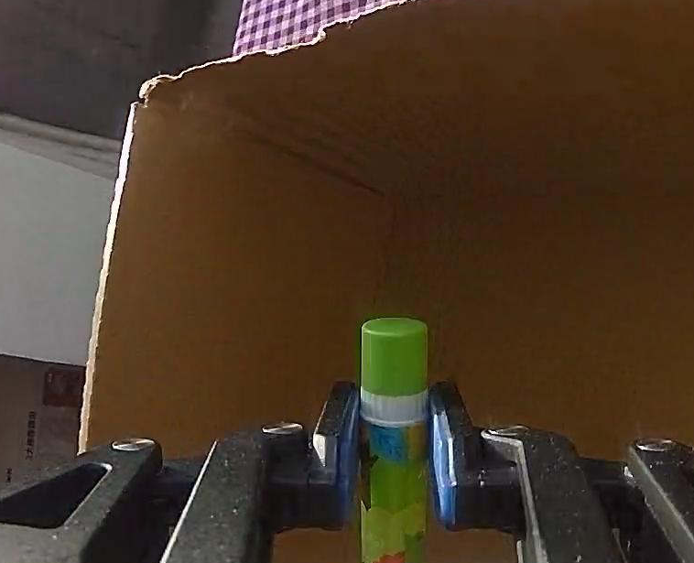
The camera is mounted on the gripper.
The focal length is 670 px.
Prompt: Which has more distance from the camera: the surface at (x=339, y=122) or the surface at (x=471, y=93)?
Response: the surface at (x=339, y=122)

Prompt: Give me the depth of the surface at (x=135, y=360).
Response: 7.2 inches

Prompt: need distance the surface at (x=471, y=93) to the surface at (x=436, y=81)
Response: 0.3 inches

